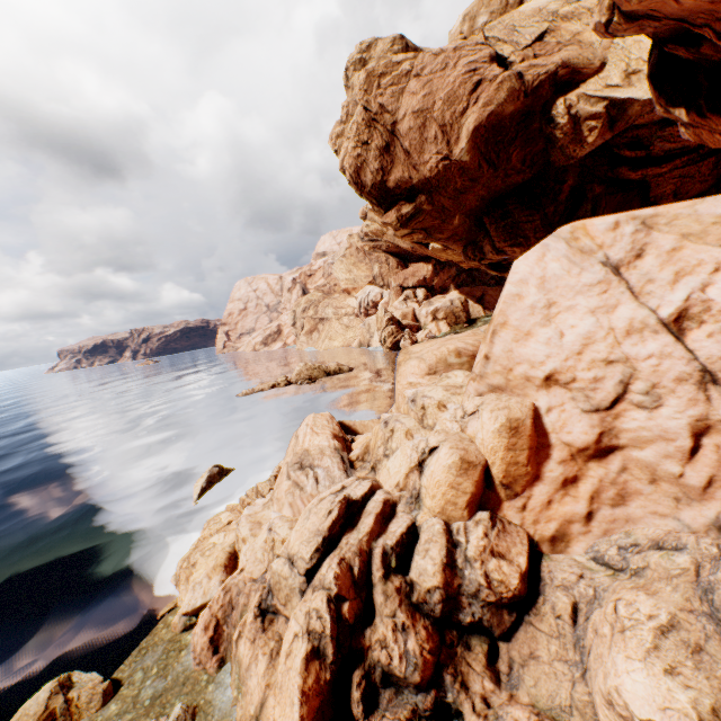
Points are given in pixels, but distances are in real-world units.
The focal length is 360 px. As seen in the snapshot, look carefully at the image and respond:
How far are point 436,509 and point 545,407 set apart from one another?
3.62 m

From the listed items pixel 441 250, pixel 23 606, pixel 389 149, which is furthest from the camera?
pixel 441 250

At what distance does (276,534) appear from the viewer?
10.0 meters

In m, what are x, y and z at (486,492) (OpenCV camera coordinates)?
(3.10, 3.26, 8.88)

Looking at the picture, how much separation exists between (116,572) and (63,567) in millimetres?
3387

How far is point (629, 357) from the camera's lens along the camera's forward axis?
8.17m

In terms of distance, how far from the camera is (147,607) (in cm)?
1353

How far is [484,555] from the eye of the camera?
7.90m

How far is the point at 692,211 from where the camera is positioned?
792 centimetres

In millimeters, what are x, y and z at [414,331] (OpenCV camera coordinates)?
(10530, -5653, 70938)

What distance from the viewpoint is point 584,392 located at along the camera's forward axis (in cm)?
852

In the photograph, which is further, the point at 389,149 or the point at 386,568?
the point at 389,149

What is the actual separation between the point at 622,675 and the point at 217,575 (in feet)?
34.6

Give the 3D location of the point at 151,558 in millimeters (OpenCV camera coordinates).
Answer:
(-9556, 9041, 16484)

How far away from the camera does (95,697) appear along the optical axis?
9922 mm

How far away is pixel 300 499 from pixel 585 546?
24.5 ft

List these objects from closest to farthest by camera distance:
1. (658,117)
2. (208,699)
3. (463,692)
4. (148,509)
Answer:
(463,692) → (208,699) → (148,509) → (658,117)

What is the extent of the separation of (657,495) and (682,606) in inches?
131

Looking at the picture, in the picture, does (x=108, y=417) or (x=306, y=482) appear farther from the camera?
(x=108, y=417)

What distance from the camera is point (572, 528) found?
855 centimetres

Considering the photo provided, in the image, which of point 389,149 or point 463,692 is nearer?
point 463,692

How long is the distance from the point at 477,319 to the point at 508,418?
62.5m

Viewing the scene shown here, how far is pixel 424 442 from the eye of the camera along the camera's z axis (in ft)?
33.6
